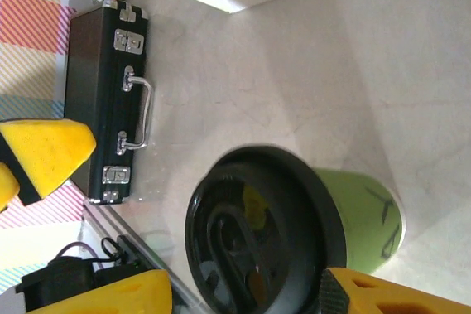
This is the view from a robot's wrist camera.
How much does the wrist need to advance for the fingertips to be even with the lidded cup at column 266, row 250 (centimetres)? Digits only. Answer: 3.4
